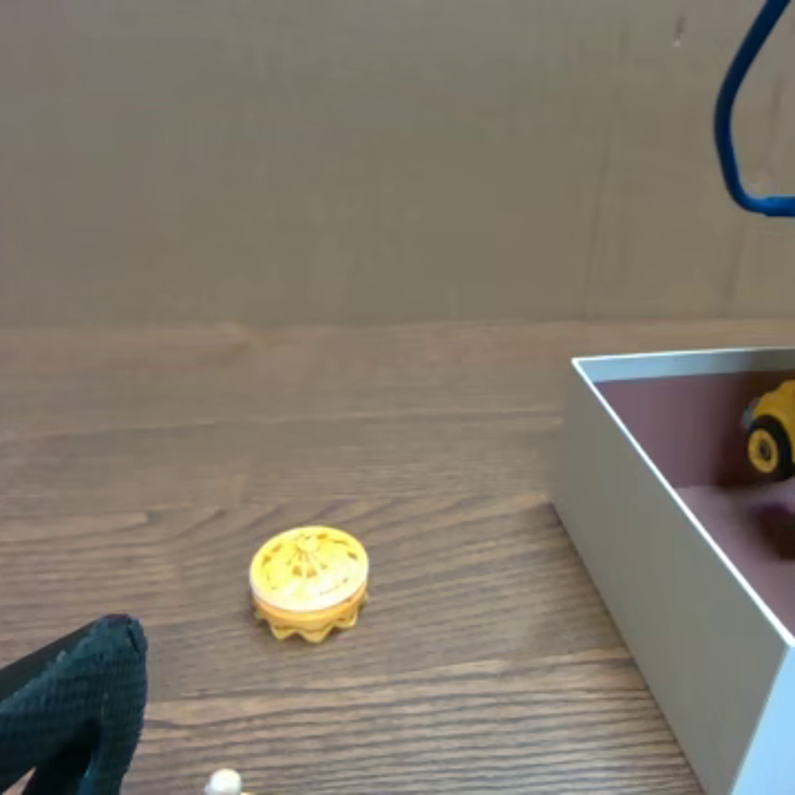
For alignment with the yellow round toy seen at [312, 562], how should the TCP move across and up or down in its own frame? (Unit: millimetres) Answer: left: 82 and down: 132
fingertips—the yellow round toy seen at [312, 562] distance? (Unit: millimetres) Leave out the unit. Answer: 240
